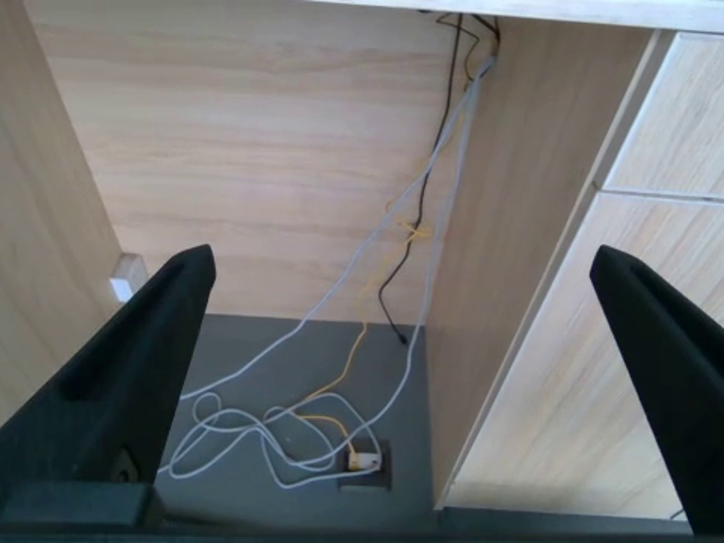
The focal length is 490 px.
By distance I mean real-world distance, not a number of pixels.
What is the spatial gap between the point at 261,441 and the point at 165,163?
604mm

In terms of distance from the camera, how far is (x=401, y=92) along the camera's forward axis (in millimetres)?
866

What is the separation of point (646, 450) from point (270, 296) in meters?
0.849

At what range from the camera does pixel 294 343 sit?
1.239 meters

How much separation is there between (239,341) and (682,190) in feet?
3.432

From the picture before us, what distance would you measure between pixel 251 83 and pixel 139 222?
42.8 centimetres

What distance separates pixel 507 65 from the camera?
0.705 meters

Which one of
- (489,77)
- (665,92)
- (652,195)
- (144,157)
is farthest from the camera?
(144,157)

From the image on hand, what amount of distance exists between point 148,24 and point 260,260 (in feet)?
1.690

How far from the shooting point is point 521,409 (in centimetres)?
64.9

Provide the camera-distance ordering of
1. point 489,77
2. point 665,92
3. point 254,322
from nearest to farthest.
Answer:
1. point 665,92
2. point 489,77
3. point 254,322

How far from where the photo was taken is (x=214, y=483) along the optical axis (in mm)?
1032

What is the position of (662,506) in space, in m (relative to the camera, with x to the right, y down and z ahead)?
(0.520, 0.406, 0.862)

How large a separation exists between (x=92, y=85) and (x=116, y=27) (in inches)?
4.76

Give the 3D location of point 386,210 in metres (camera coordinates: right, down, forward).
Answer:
(0.052, -0.121, 1.040)

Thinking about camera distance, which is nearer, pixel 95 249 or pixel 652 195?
pixel 652 195

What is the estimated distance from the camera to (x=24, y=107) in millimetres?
826

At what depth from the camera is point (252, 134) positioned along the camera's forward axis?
93.9cm

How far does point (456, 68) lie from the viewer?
820 millimetres

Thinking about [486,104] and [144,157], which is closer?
[486,104]

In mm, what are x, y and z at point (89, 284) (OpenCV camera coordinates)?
(-545, 28, 1027)

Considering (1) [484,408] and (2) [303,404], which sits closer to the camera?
(1) [484,408]

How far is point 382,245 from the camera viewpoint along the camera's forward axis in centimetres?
110.2
